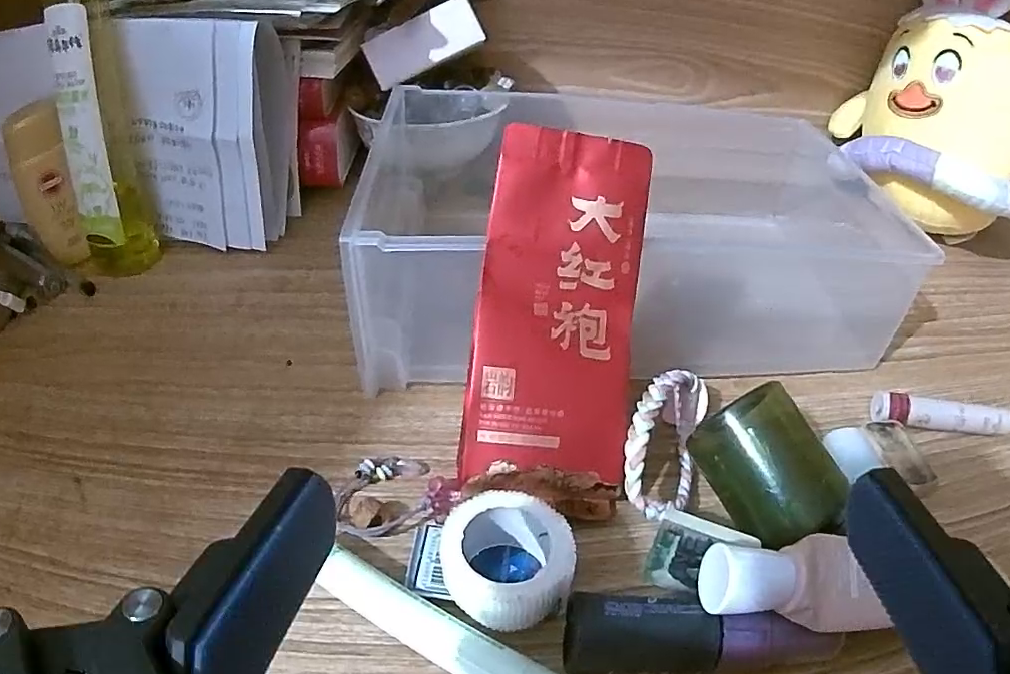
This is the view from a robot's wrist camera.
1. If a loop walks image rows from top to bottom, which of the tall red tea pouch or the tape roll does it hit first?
the tall red tea pouch
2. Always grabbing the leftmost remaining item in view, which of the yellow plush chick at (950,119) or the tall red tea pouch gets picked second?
the yellow plush chick
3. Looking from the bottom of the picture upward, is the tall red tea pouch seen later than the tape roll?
yes
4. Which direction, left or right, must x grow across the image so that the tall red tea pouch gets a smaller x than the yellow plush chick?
right
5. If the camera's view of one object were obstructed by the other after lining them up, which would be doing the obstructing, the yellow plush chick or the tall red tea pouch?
the tall red tea pouch
